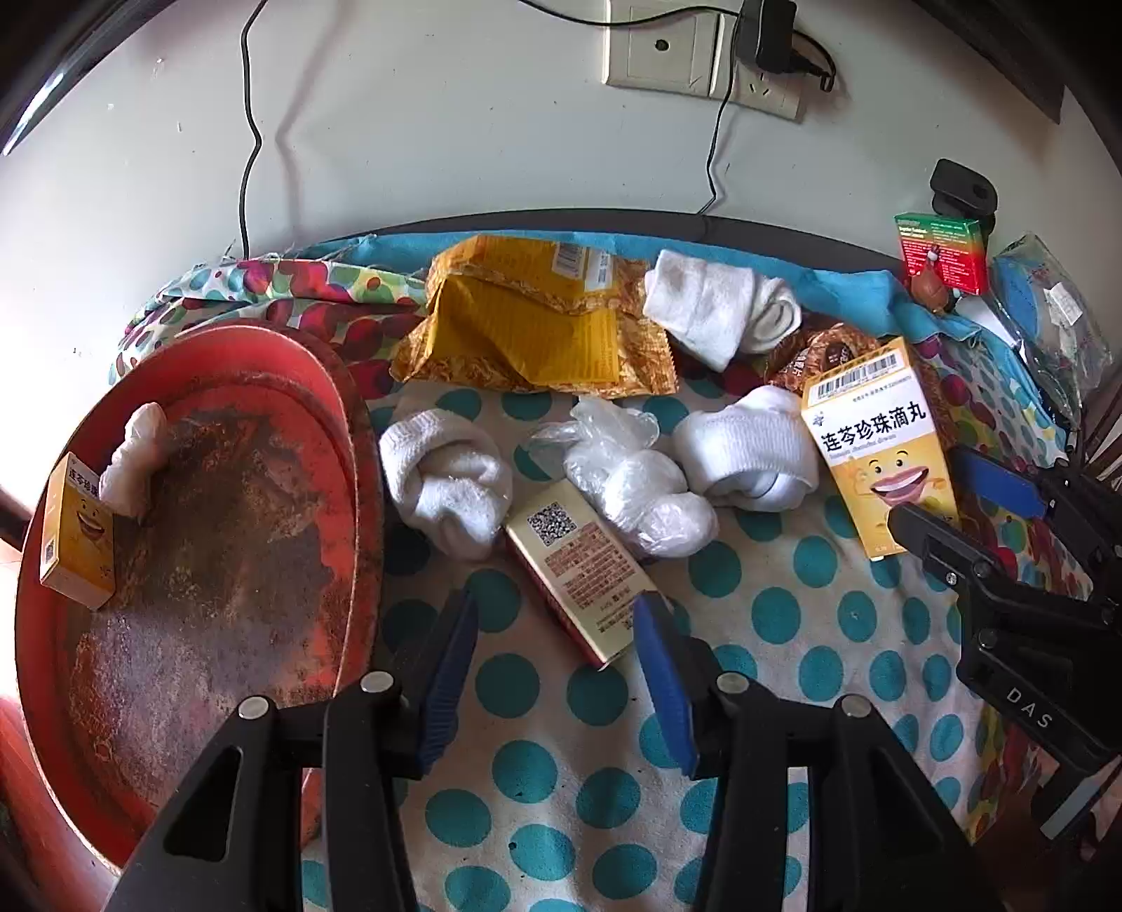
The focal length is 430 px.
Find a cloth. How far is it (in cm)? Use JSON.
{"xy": [449, 478], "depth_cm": 14.4}
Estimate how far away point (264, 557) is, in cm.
16.6
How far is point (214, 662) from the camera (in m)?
0.14
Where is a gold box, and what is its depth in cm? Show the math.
Location: (583, 576)
Opposite edges: (549, 596), (620, 540)
Apparent size = √((620 − 549)² + (596 − 540)²) = 90 px
Actual size ≈ 3.0 cm
Depth = focal length × actual size ÷ apparent size = 430 × 3.0 ÷ 90 = 14.3 cm
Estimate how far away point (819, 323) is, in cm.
17.3
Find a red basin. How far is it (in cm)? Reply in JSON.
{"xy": [234, 561], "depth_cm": 16.4}
